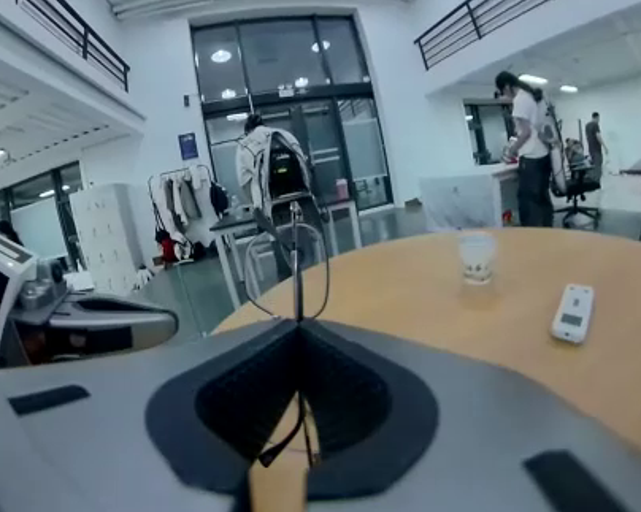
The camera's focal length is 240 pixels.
Query: So which is further, point column 454, row 167 or point column 373, row 65?
Result: point column 454, row 167
Query: So which is further, point column 343, row 138 or point column 176, row 306?
Result: point column 343, row 138
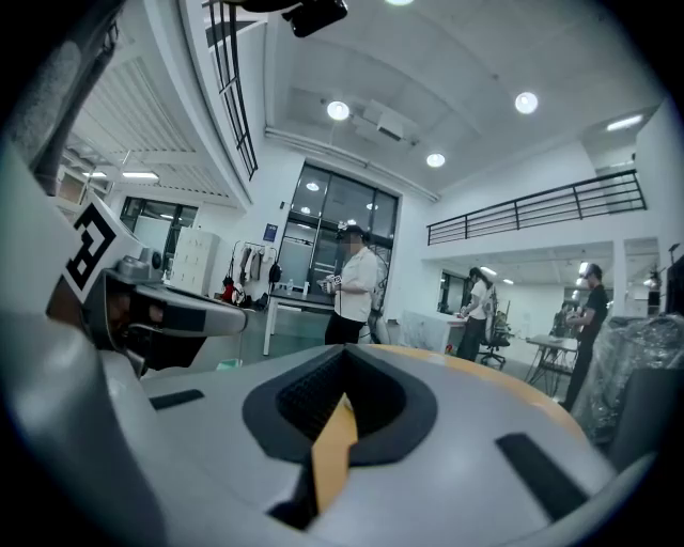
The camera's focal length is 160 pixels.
Query: So which is further, point column 432, row 330 or point column 255, row 222?
Result: point column 255, row 222
Query: So which is further, point column 198, row 244 or point column 314, row 201?
Result: point column 314, row 201
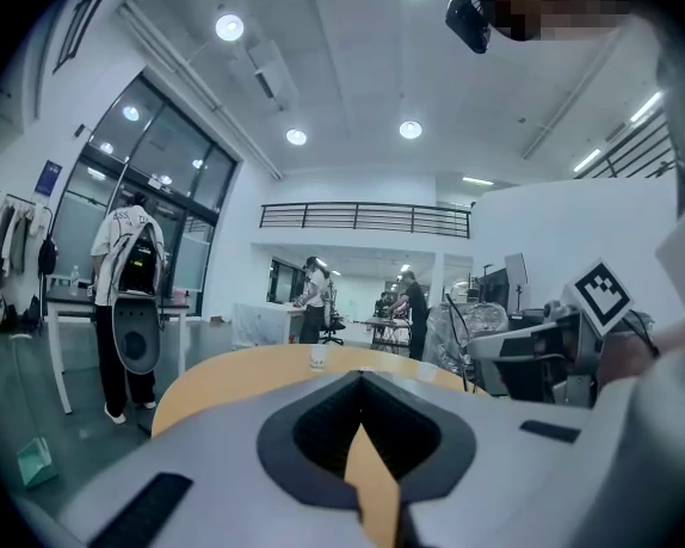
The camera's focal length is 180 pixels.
Query: So which is further, point column 289, row 251 or point column 340, row 359?
Result: point column 289, row 251
Query: So which is further, point column 352, row 166 or point column 245, row 305?
Result: point column 352, row 166
